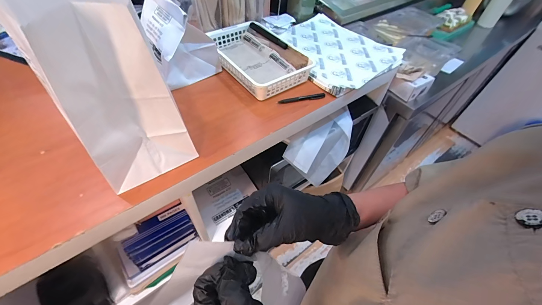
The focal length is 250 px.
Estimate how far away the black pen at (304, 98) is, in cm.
63.8
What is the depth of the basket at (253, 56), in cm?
70.2
